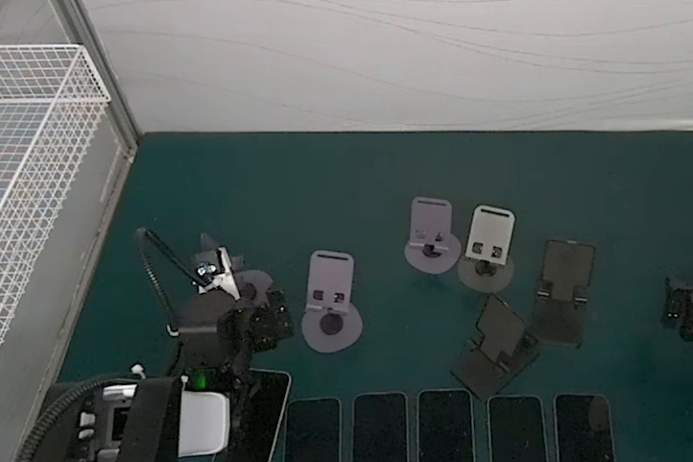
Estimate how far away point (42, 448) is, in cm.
45.8
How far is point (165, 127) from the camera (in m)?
1.253
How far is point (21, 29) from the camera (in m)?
0.959
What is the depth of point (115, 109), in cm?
119.1
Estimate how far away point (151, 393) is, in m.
0.507
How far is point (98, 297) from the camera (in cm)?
102.2
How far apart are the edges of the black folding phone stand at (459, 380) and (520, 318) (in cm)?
13.3
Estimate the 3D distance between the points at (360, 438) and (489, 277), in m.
0.306
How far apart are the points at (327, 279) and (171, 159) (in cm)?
45.3
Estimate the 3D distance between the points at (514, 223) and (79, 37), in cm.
72.0
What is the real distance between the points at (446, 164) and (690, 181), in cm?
42.4
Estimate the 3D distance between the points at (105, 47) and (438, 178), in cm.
57.6
